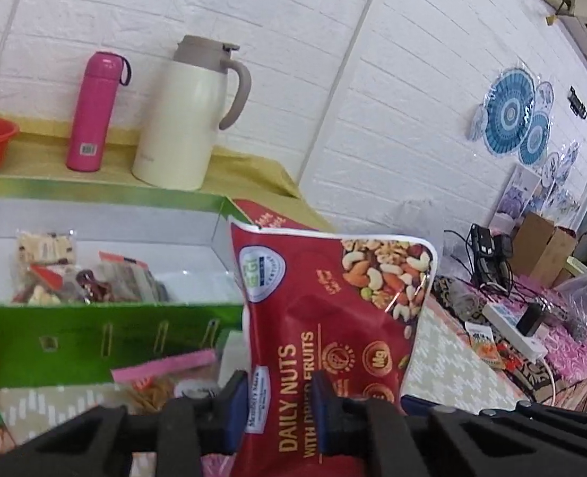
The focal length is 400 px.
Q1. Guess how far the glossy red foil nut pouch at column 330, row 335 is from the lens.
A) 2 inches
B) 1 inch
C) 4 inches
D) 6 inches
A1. D

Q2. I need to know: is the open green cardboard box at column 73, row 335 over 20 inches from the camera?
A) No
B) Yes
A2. A

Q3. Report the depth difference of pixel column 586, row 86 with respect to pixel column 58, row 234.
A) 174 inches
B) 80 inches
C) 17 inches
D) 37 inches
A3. D

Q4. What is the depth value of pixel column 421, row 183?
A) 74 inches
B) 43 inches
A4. B

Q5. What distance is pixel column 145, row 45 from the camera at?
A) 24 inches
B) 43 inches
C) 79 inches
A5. A

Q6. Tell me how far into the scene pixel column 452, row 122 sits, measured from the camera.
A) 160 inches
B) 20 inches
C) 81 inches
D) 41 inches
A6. D

